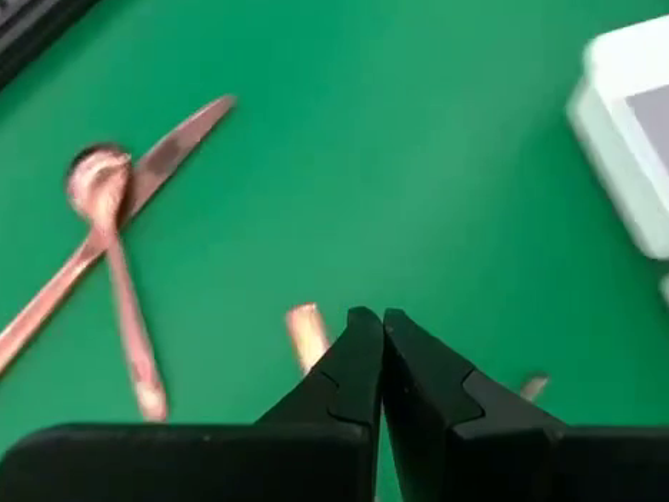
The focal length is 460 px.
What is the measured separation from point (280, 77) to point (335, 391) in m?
0.250

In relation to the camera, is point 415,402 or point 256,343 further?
point 256,343

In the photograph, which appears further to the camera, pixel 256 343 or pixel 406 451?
pixel 256 343

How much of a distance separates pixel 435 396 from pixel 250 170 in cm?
21.6

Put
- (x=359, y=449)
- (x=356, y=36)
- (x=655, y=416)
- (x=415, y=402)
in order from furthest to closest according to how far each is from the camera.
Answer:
(x=356, y=36), (x=655, y=416), (x=415, y=402), (x=359, y=449)

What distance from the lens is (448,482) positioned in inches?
2.56

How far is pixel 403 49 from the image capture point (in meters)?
0.288

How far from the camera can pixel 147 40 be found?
28.7 cm

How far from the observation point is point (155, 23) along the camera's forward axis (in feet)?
0.954

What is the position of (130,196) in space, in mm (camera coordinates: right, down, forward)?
(-112, -30, 256)

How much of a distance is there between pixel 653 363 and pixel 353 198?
181 millimetres

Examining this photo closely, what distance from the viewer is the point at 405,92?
0.279 m

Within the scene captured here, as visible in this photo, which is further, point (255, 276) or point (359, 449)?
point (255, 276)

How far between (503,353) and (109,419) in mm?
200

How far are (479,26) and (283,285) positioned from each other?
20.6 centimetres

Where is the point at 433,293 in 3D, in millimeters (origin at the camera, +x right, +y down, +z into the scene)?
(53, 23, 245)

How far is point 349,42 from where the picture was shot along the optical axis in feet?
0.947

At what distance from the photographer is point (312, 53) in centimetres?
28.6

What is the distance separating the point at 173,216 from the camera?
0.256m

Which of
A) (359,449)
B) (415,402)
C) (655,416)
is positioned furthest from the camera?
(655,416)

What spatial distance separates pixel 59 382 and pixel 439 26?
29.8cm

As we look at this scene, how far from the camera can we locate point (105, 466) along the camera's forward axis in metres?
0.035

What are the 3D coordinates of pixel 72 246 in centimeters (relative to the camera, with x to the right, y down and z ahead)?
(-14.1, -0.2, 25.0)
